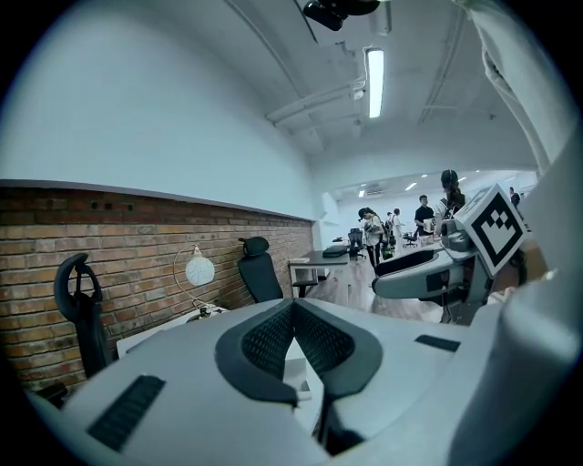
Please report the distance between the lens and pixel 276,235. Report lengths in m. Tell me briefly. Pixel 276,235 sits about 1.71 metres away.
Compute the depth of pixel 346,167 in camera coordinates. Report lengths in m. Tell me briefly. It's roughly 2.82 metres from the lens.
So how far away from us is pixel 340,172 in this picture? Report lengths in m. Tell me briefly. Depth: 2.89 metres.
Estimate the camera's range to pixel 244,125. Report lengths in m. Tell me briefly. It's 1.12 metres away.
